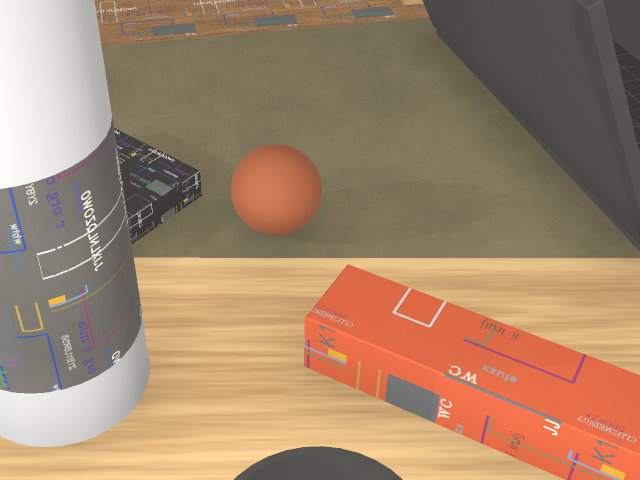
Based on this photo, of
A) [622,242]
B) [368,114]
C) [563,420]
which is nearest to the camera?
[563,420]

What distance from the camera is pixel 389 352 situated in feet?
1.40

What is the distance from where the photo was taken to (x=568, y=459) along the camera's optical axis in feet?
1.33

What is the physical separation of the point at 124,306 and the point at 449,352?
0.512ft

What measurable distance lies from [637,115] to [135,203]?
36.7cm

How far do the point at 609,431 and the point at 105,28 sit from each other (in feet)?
7.35

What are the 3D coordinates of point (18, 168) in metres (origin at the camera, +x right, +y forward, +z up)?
(-0.110, 0.322, 0.026)

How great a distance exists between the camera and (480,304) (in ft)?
1.66

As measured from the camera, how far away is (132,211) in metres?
0.53

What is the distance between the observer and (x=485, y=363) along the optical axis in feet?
1.38

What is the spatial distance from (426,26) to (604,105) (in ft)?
1.13

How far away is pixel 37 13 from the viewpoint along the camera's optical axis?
0.29 meters

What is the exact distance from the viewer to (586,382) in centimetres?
41.4

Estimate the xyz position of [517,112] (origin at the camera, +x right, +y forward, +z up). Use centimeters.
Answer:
(14.5, 64.4, 9.3)

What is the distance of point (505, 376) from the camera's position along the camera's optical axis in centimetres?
41.5

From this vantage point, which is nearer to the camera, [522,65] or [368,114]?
[522,65]

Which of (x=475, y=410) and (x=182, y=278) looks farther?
(x=182, y=278)

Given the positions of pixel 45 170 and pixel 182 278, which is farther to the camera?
pixel 182 278

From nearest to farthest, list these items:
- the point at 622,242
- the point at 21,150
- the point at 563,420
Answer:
the point at 21,150 → the point at 563,420 → the point at 622,242

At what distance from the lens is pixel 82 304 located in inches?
14.81

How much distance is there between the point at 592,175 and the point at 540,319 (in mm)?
110

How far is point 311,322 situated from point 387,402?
0.187ft

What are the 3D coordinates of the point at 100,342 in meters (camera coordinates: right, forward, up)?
(-0.099, 0.397, -0.046)
